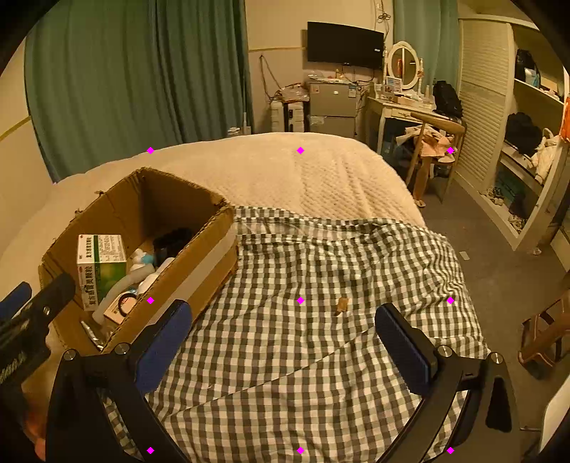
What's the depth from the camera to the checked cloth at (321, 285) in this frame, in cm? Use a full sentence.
The scene depth at the checked cloth at (321, 285) is 34 cm.
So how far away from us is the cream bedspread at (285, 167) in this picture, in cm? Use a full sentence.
Measured from the camera, the cream bedspread at (285, 167) is 49 cm away.
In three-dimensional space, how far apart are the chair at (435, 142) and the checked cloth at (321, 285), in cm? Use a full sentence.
From the chair at (435, 142) to the checked cloth at (321, 285) it is 153 cm.
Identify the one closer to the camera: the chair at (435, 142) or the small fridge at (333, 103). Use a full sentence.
The nearer to the camera, of the chair at (435, 142) and the small fridge at (333, 103), is the chair.
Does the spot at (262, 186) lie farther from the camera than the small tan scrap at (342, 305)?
Yes.
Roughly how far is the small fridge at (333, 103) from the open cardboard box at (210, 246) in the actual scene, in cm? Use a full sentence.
The Euclidean distance from the small fridge at (333, 103) to the open cardboard box at (210, 246) measures 178 cm.
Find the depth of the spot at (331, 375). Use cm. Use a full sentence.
The spot at (331, 375) appears at a camera distance of 24 cm.
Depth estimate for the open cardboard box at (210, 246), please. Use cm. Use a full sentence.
The estimated depth of the open cardboard box at (210, 246) from the camera is 26 cm.
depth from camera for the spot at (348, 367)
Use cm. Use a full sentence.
From where the picture was taken, the spot at (348, 367) is about 25 cm away.
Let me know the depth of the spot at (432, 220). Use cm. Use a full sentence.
The spot at (432, 220) has a depth from the camera of 139 cm.
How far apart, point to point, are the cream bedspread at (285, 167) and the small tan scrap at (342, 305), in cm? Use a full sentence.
From the cream bedspread at (285, 167) to the small tan scrap at (342, 305) it is 33 cm.
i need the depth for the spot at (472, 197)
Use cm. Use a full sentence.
By my estimate, the spot at (472, 197) is 160 cm from the camera.
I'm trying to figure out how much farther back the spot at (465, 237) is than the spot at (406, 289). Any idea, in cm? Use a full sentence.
The depth offset of the spot at (465, 237) relative to the spot at (406, 289) is 94 cm.
